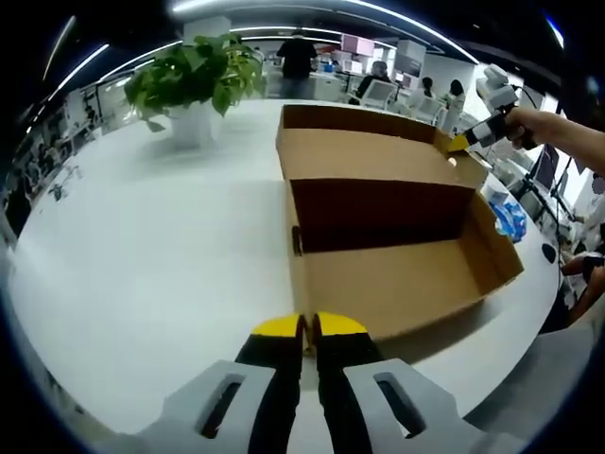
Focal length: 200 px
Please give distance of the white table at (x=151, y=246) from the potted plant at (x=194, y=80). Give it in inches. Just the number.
13.1

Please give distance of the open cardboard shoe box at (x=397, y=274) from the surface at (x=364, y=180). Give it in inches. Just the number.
4.6

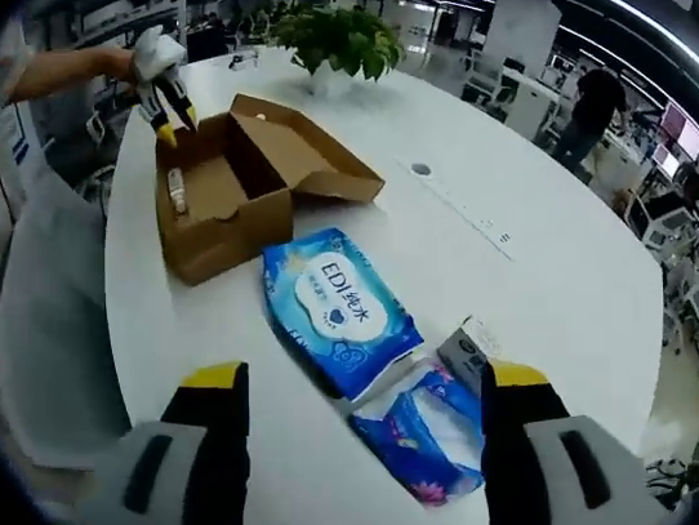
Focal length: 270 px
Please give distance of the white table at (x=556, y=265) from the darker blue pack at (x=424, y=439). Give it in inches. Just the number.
15.6

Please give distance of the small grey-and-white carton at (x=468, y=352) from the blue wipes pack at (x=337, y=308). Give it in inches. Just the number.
5.5

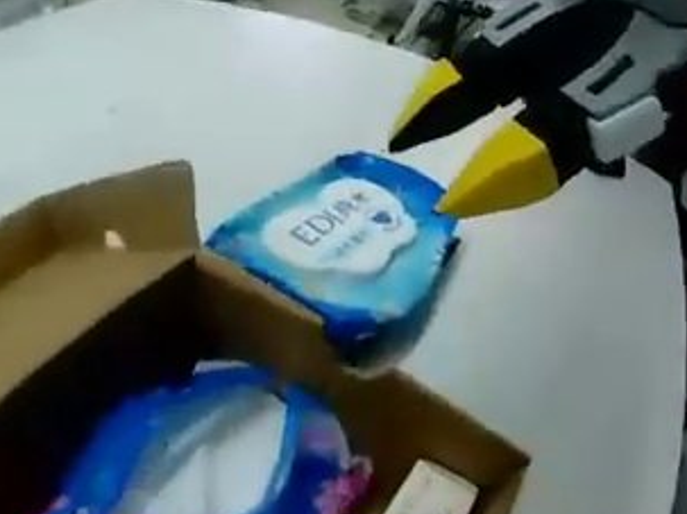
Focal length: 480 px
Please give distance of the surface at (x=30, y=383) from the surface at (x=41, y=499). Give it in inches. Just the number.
2.3

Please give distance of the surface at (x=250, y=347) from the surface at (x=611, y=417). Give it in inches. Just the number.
9.7

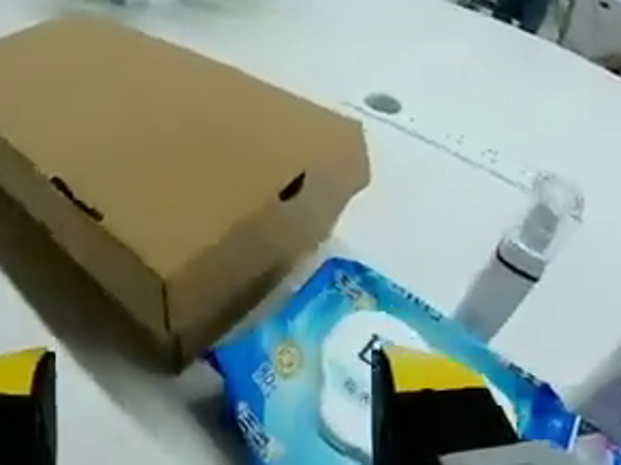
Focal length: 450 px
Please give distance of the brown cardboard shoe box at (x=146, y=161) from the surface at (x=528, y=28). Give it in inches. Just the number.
109.3

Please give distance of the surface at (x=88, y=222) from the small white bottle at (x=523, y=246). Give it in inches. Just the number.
7.9

